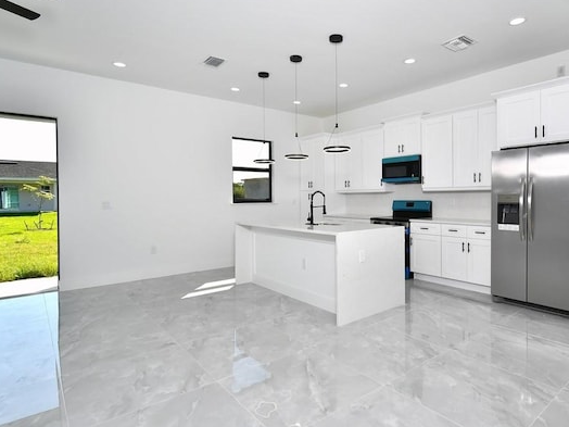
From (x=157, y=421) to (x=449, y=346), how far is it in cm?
219

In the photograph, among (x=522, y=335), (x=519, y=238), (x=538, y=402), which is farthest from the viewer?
(x=519, y=238)

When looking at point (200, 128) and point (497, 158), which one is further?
point (200, 128)

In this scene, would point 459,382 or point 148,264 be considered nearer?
point 459,382

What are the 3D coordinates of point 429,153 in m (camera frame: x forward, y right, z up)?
(5.06, 2.16, 0.89)

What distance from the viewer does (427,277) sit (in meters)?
4.98

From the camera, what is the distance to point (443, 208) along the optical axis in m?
5.22

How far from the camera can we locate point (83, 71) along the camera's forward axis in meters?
4.93

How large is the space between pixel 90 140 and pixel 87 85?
2.50ft

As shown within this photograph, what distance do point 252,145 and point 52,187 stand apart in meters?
3.22

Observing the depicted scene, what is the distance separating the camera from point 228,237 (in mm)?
6320

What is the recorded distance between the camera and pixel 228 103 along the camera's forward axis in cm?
632

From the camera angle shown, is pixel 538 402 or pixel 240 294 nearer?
pixel 538 402

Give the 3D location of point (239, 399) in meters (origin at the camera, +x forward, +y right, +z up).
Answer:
(2.13, -0.27, -1.12)

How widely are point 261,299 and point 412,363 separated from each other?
2157 millimetres

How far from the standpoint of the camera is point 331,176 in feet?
22.6

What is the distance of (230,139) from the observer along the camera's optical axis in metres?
6.35

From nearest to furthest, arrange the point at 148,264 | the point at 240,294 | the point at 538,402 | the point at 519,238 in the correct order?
the point at 538,402 < the point at 519,238 < the point at 240,294 < the point at 148,264

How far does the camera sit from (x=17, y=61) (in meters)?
4.65

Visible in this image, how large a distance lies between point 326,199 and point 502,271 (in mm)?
3609

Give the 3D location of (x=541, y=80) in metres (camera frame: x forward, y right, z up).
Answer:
(4.11, 3.16, 1.63)

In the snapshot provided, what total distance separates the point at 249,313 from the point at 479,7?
3675mm

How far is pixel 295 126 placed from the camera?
7.20 meters
